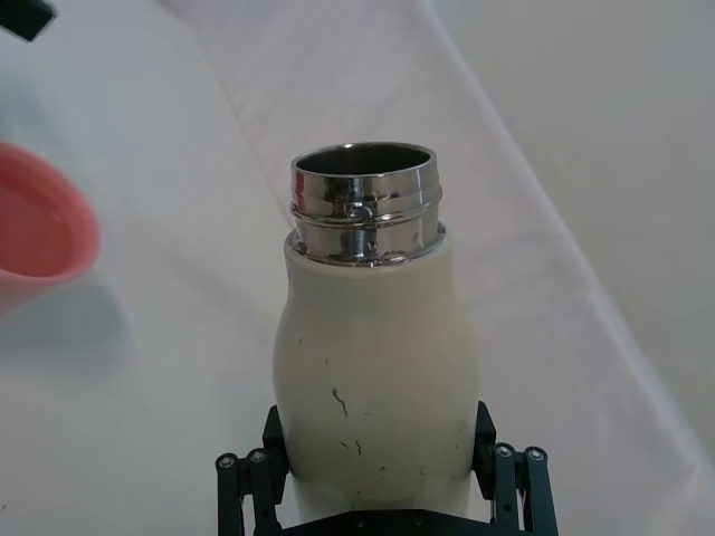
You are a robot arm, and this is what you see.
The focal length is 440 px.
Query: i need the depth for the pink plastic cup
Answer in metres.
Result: approx. 0.202 m
